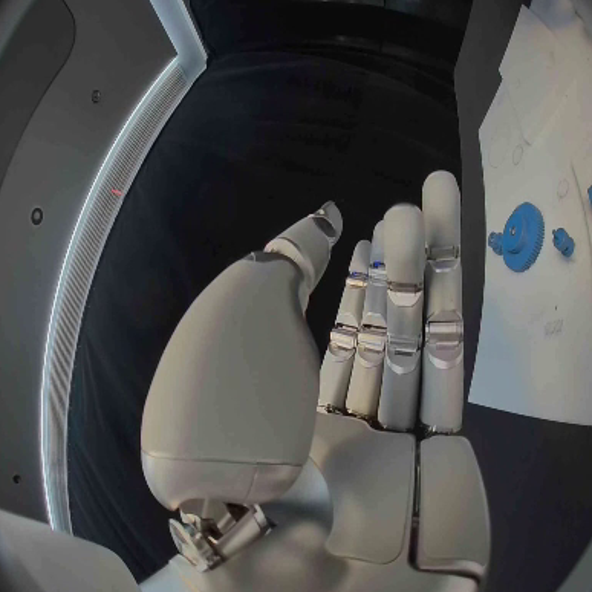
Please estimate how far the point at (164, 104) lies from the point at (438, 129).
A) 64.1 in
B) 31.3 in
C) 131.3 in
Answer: A
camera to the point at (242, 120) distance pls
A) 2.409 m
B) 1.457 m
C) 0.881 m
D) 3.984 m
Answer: C
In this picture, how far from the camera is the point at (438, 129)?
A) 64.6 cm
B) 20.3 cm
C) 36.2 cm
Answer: A
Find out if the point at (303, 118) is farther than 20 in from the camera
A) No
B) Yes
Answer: B
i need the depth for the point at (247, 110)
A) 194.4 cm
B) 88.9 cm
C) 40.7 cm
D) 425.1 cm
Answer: B
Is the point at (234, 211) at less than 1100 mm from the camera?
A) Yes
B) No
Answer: A
